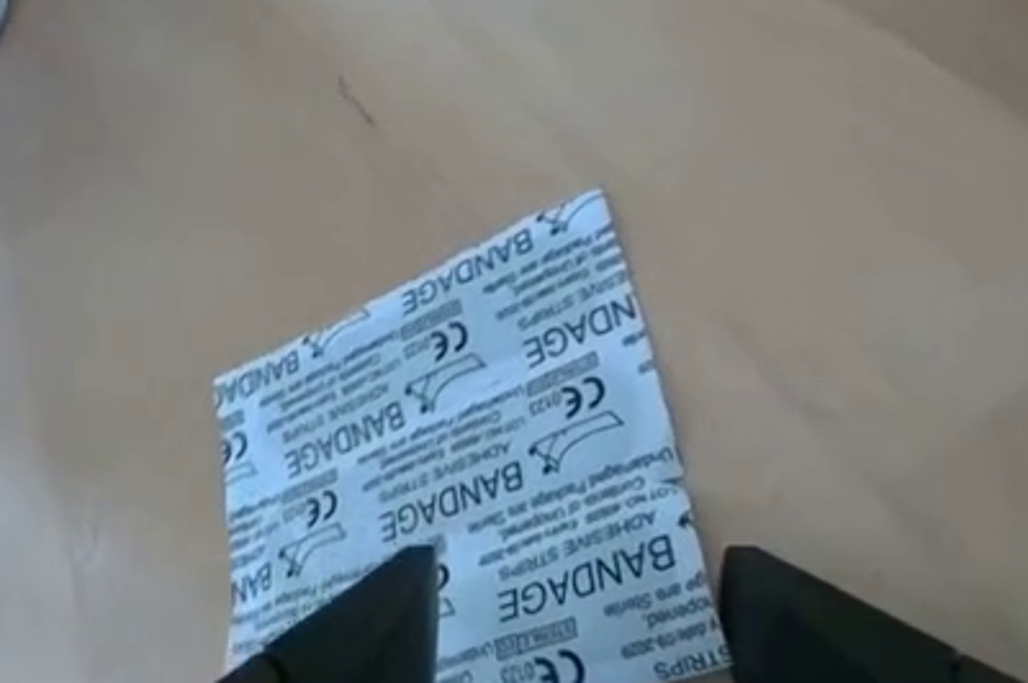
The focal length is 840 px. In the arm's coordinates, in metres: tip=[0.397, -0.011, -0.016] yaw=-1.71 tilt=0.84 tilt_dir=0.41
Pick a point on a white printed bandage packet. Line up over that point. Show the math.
White printed bandage packet: at (451, 424)
Spot straight below the gripper: (594, 587)
Error right in the picture ≈ -0.022 m
Error up in the picture ≈ 0.025 m
Picture right, in the arm's axes = (cos(yaw), sin(yaw)) = (cos(-1.71), sin(-1.71)) = (-0.139, -0.990)
Picture up, in the arm's axes = (-sin(yaw), cos(yaw)) = (0.990, -0.139)
Move = error right * picture right + error up * picture up = -0.022 * (-0.139, -0.990) + 0.025 * (0.990, -0.139) = (0.028, 0.018) m
New position = tip + move = (0.397, -0.011) + (0.028, 0.018) = (0.425, 0.007) m
Length of the move = sqrt(0.028^2 + 0.018^2) = 0.033 m
Lined up already (within 0.02 m)? 0.033 >= 0.02, so no
